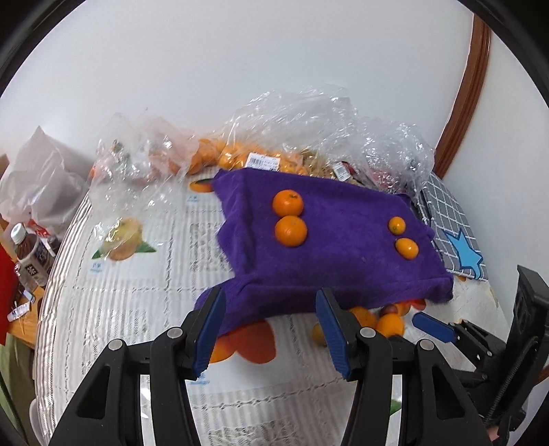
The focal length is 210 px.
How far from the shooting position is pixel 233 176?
302 mm

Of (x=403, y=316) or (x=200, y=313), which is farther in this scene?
(x=403, y=316)

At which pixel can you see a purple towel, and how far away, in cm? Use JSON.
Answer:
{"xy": [336, 240], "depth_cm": 29.2}

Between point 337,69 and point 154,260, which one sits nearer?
point 154,260

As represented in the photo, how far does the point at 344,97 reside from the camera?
39.0 cm

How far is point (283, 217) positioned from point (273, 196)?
7.2 cm

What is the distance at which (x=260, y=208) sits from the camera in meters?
0.296

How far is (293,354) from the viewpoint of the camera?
18.0 centimetres

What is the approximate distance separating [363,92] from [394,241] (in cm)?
36.3

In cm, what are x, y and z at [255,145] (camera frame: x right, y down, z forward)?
(-2.9, -17.0, 36.3)

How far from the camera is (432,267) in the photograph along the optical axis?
0.914ft

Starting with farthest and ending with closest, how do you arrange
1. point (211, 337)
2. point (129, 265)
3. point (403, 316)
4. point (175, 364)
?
point (403, 316)
point (129, 265)
point (211, 337)
point (175, 364)

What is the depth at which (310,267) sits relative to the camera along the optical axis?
9.84 inches

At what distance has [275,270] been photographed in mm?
235

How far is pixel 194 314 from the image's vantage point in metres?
0.088

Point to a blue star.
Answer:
[468,255]

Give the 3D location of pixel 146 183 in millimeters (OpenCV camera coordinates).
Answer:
(-176, -77, 255)

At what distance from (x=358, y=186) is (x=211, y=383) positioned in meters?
0.374

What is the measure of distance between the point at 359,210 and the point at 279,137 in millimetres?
205

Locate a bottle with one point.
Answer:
(31,254)
